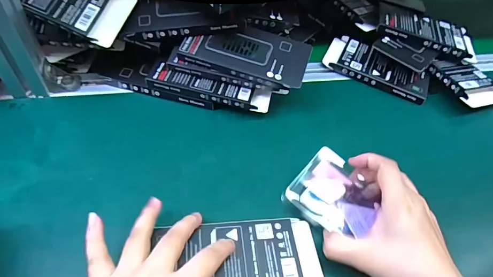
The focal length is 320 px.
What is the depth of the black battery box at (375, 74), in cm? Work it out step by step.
Edges: (327, 49), (428, 92)
Real size ≈ 16.6 cm
Size in pixels = √((428 − 327)² + (92 − 49)²) = 110 px
Depth = focal length × real size / size in pixels = 320 × 16.6 / 110 = 48.3 cm
